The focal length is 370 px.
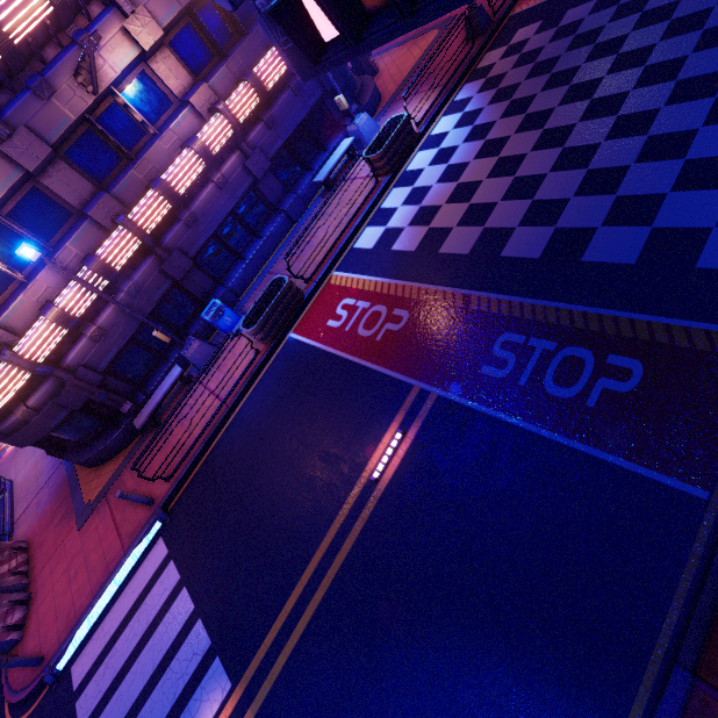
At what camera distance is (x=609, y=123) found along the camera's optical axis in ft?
30.2

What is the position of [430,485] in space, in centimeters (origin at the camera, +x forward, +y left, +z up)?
(701, -135, -238)

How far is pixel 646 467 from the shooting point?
535 centimetres

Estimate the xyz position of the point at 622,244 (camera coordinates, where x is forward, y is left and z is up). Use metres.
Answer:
(7.34, -5.23, 2.27)

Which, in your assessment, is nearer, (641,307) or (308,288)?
(641,307)

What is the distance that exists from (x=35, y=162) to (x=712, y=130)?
16422mm

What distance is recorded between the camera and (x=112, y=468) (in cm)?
1387

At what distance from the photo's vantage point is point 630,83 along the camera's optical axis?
951 centimetres

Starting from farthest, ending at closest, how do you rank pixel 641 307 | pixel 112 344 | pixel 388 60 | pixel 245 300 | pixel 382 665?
pixel 388 60 → pixel 245 300 → pixel 112 344 → pixel 641 307 → pixel 382 665

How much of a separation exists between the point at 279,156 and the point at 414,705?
17495 mm

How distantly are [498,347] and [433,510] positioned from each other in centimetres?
349

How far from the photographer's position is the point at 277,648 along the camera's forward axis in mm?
7034

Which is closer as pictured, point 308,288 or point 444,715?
point 444,715

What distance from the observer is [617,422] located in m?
5.84

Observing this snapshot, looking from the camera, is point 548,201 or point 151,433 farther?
point 151,433

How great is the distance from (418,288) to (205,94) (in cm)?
1014

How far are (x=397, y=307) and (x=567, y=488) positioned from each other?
5.89 m

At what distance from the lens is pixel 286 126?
582 inches

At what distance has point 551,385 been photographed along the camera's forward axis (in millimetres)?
6711

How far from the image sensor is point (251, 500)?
30.8ft

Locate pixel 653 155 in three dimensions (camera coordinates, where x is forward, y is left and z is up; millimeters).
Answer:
(8004, -6378, 4413)

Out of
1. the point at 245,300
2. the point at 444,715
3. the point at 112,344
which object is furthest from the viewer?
the point at 245,300

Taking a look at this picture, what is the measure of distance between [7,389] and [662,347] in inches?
620
